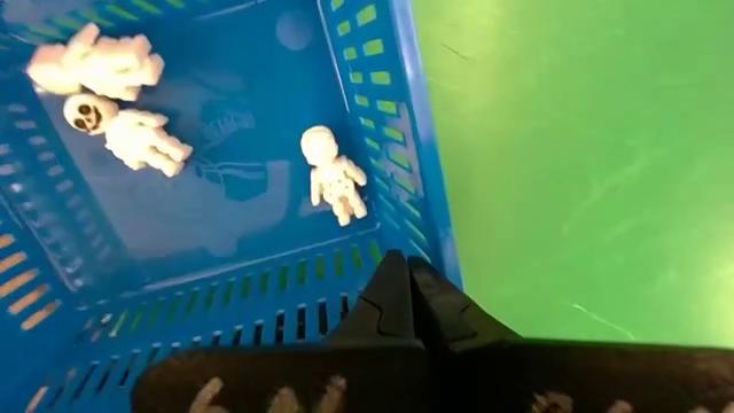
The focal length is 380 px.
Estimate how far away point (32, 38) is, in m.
0.135
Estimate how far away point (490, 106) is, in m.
0.162
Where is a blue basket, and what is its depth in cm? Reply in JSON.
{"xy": [156, 264], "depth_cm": 17.6}
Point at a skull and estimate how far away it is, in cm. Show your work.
Location: (90, 110)
Opposite edges: (82, 131), (96, 95)
Apparent size = √((96 - 82)² + (131 - 95)²) = 39 px
Real size ≈ 1.5 cm
Depth = focal length × real size / apparent size = 380 × 1.5 / 39 = 14.6 cm
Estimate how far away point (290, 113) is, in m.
0.158
